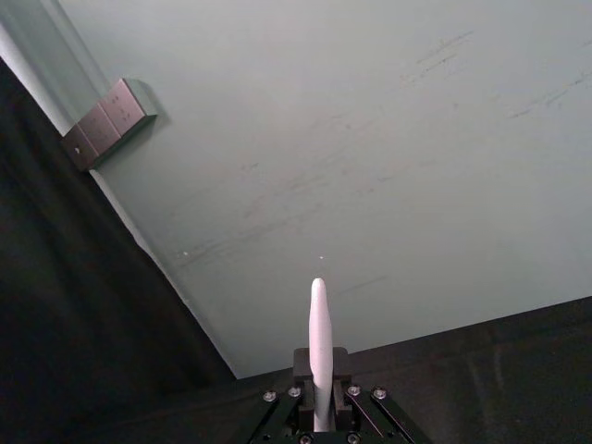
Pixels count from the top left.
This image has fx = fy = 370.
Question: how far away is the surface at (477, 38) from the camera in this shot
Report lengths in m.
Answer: 0.563 m.

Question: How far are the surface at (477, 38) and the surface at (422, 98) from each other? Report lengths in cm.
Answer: 11.6 cm.

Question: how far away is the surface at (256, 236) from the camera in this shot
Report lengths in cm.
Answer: 82.9 cm.

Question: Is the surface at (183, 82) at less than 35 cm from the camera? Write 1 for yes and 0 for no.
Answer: 0

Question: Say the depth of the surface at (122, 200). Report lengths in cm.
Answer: 92.8 cm.

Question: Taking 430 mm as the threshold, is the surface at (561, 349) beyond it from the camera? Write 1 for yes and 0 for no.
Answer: 0

